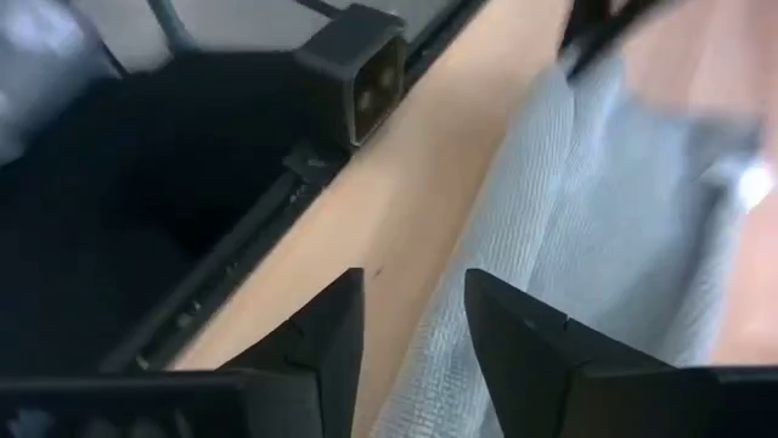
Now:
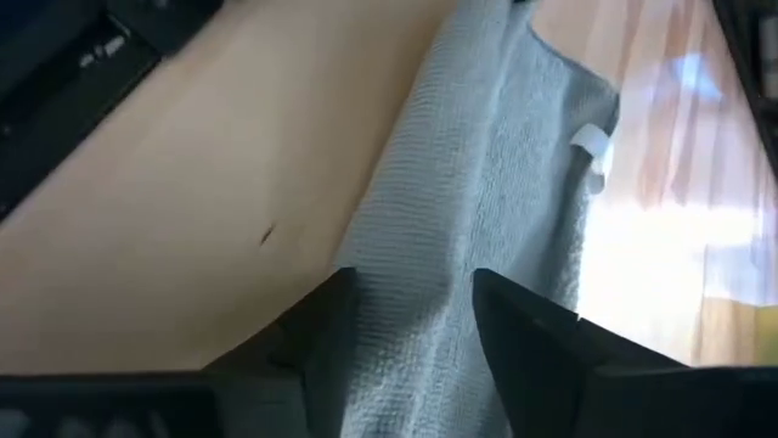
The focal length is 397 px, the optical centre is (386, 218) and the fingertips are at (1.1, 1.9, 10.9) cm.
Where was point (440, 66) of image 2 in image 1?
[501, 159]
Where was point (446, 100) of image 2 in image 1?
[504, 183]
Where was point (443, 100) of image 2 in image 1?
[501, 183]
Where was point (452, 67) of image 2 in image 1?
[510, 159]
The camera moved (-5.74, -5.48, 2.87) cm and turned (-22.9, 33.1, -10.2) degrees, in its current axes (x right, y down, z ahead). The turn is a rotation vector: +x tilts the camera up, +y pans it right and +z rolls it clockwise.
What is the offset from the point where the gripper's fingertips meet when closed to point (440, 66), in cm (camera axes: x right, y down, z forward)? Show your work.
Match in image 1: (501, 159)
Lens distortion: small
With the camera's turn undone = (501, 159) rotated by (22.9, -33.1, 10.2) degrees = (289, -23)
Parallax in x = 289 − 440 = -151 px
Pixels from centre = 289 − 386 = -97 px
Depth = (focal length × move right − pixels from centre × move ahead) / parallax = (397 × (-5.74) − (-97) × 2.87) / (-151) = (-2278.78 − (-278.39)) / (-151) = -2000.39 / (-151) = 13.2 cm
Right of the camera = (x − centre x) × depth / focal length = (440 − 386) × 13.2 / 397 = 1.8 cm
Down from the camera = (y − centre y) × depth / focal length = (66 − 218) × 13.2 / 397 = -5.1 cm
From the fingertips = (right, down, depth) − fingertips = (1.8, -5.1, 13.2) − (1.1, 1.9, 10.9) = (0.7, -7.0, 2.3) cm
Is that point where the fingertips would close? no
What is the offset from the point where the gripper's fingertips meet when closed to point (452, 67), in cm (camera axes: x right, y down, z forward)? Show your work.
Match in image 1: (510, 159)
Lens distortion: small
With the camera's turn undone = (510, 159) rotated by (22.9, -33.1, 10.2) degrees = (299, -19)
Parallax in x = 299 − 452 = -153 px
Pixels from centre = 299 − 386 = -87 px
Depth = (focal length × move right − pixels from centre × move ahead) / parallax = (397 × (-5.74) − (-87) × 2.87) / (-153) = (-2278.78 − (-249.69)) / (-153) = -2029.09 / (-153) = 13.3 cm
Right of the camera = (x − centre x) × depth / focal length = (452 − 386) × 13.3 / 397 = 2.2 cm
Down from the camera = (y − centre y) × depth / focal length = (67 − 218) × 13.3 / 397 = -5.1 cm
From the fingertips = (right, down, depth) − fingertips = (2.2, -5.1, 13.3) − (1.1, 1.9, 10.9) = (1.1, -7.0, 2.4) cm
Is that point where the fingertips would close? no
